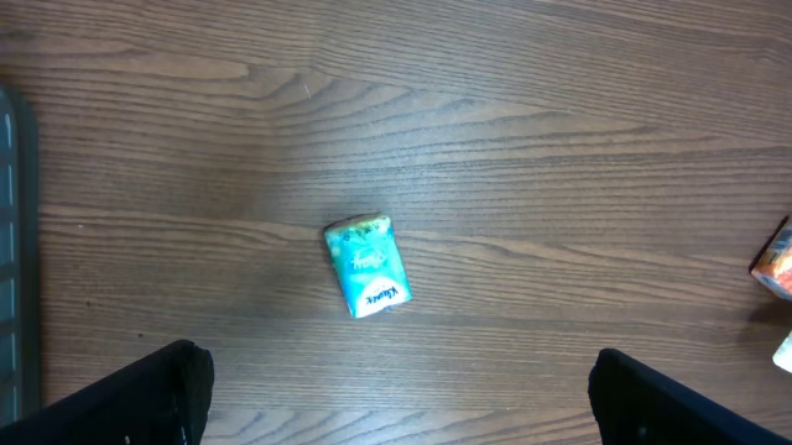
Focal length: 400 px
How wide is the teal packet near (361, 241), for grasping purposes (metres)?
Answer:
roughly 0.050 metres
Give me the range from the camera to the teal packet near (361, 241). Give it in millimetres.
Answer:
The teal packet near (361, 241) sits about 310 millimetres away.
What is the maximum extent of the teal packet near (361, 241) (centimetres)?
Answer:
Approximately 7.5 centimetres.
